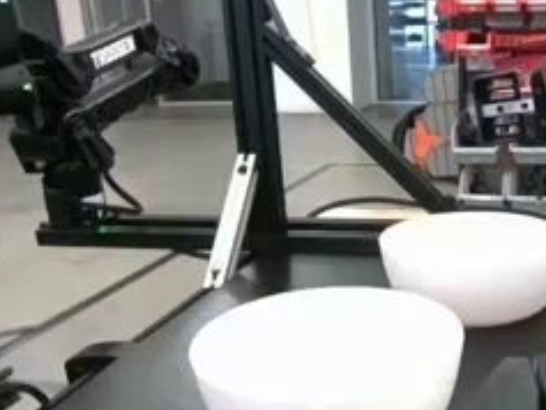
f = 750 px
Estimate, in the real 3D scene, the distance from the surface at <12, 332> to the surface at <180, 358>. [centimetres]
237.0 centimetres.
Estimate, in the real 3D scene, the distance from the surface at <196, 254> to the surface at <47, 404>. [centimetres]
34.9 centimetres.
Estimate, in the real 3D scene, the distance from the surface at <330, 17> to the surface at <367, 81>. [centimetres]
44.8 centimetres.
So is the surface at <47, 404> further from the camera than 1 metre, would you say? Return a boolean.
False
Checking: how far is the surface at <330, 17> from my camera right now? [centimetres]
480.8 centimetres.
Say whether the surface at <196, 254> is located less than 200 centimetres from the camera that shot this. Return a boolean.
True
